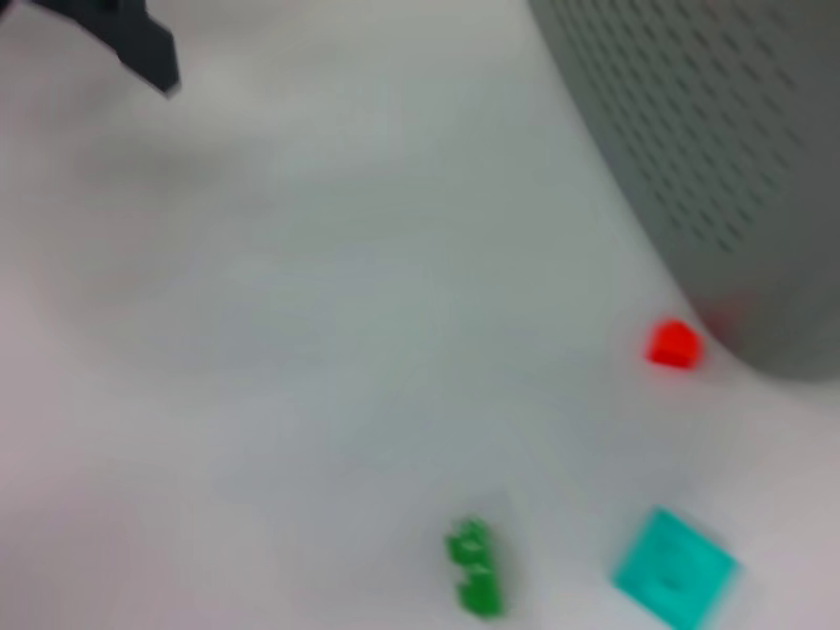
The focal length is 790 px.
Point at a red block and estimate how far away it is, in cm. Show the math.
Position in the image: (672, 344)
Edges: (648, 338), (702, 349)
Apparent size = √((702 − 648)² + (349 − 338)²) = 55 px
True size ≈ 2.1 cm
Depth = focal length × true size / apparent size = 790 × 2.1 / 55 = 30.2 cm
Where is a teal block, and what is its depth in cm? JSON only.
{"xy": [672, 568], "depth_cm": 28.7}
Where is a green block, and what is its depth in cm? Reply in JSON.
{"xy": [473, 583], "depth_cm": 28.9}
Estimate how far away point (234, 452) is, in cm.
31.5
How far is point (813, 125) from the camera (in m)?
0.19
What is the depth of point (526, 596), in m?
0.29
